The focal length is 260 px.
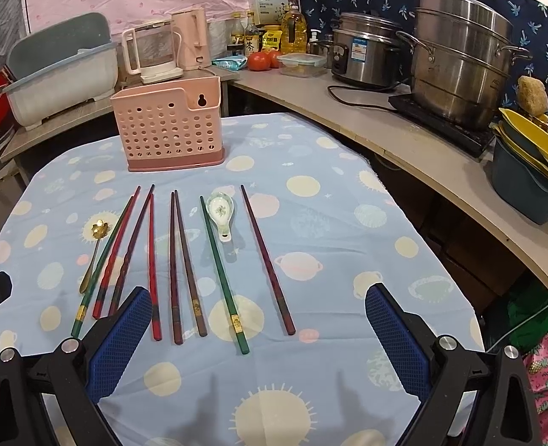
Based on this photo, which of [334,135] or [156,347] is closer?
[156,347]

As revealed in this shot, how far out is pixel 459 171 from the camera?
16.64 inches

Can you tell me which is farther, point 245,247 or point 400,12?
point 400,12

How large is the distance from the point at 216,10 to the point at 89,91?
0.706 metres

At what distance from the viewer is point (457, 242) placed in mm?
492

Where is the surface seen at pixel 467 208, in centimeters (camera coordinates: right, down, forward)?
(32.4, -2.1, 35.1)

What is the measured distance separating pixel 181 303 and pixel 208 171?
0.813ft

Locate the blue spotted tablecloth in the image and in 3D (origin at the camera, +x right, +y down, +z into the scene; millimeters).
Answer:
(342,228), at (92, 7, 343)

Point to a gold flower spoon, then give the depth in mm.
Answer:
[100, 229], 317 mm

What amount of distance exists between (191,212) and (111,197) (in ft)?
0.526

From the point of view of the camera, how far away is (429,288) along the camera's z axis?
0.274m

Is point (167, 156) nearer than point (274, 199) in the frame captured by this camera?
No

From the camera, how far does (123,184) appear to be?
40.6cm

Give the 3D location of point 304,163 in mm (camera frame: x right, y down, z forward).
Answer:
(54, -105, 459)

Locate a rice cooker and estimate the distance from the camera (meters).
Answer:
(364, 48), 0.665 meters

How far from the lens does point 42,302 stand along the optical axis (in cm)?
22.5

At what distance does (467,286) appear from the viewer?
50.5 centimetres

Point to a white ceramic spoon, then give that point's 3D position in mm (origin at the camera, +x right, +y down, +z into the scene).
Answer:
[220,212], at (-73, -14, 354)

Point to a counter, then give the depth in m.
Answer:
(407, 142), 0.491 m

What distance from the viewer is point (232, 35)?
3.319ft

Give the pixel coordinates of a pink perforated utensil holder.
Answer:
(172, 129)

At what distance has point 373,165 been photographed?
52.8cm

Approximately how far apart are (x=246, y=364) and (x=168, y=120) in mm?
370
